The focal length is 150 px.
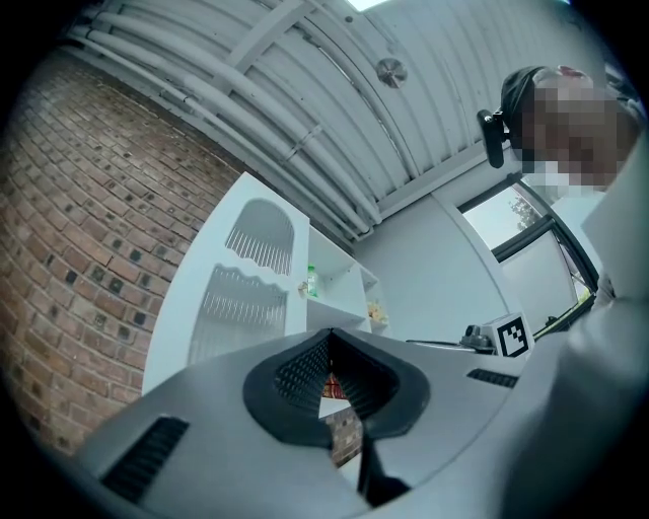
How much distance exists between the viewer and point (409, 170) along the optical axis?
1415 millimetres

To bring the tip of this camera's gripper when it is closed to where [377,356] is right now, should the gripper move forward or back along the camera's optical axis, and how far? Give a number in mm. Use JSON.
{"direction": "back", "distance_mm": 46}

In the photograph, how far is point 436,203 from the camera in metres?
1.283

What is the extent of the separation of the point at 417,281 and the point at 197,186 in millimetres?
1600

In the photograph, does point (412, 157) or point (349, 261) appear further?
point (412, 157)

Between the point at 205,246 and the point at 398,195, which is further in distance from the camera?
the point at 398,195

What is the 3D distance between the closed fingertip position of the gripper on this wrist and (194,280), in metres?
0.262

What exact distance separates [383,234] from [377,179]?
59.9cm

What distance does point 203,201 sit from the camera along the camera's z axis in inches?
23.50

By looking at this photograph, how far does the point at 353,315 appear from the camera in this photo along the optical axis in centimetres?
61.9

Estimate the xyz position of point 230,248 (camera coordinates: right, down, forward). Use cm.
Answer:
(-20.7, -1.4, 30.4)

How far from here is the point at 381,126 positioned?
1077 millimetres

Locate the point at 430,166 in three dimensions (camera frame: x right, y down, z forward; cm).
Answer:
(113.9, -96.4, 133.7)

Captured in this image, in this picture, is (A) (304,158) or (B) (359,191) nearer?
(A) (304,158)

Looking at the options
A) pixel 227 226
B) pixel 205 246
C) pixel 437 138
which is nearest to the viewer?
pixel 205 246

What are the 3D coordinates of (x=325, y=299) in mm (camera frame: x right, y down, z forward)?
(-3, 261, 881)

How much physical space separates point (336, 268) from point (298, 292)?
504mm

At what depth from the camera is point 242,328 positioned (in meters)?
0.258

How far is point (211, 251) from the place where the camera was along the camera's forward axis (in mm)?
266

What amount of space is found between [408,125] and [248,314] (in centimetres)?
175.2

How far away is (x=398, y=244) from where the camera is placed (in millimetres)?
1423

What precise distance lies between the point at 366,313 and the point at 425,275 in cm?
76.5

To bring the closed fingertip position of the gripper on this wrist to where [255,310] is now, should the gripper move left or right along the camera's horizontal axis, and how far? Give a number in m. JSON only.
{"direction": "left", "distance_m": 0.155}

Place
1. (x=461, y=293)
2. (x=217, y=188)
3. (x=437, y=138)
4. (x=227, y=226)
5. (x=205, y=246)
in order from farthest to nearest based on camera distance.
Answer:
(x=437, y=138), (x=461, y=293), (x=217, y=188), (x=227, y=226), (x=205, y=246)

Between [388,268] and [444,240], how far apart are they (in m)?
0.554

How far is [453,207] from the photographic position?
44.85 inches

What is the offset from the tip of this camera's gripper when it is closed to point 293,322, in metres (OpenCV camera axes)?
(-0.084, 0.107, 0.233)
